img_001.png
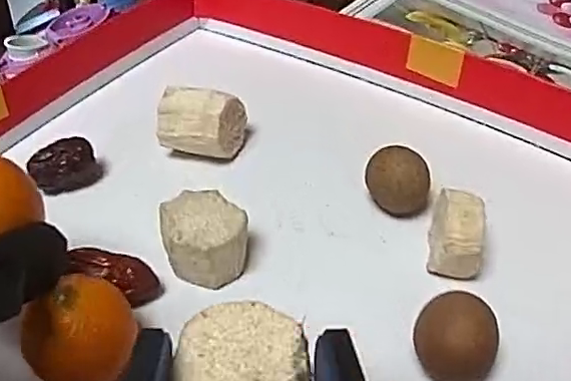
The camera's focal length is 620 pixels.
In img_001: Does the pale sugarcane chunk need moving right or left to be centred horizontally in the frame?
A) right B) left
A) right
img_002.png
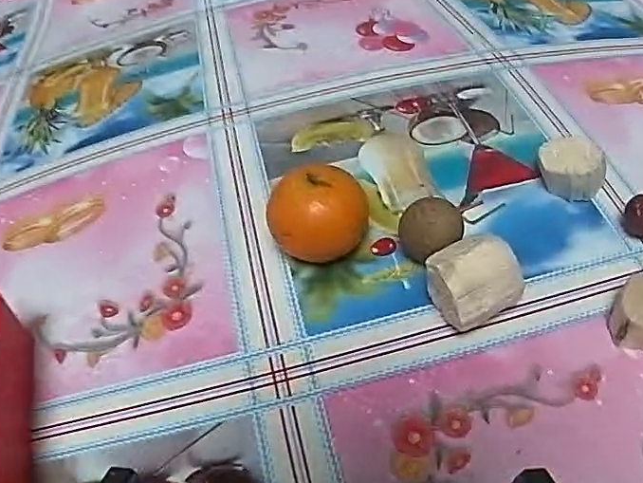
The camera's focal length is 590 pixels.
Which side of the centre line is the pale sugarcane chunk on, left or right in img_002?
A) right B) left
A) right
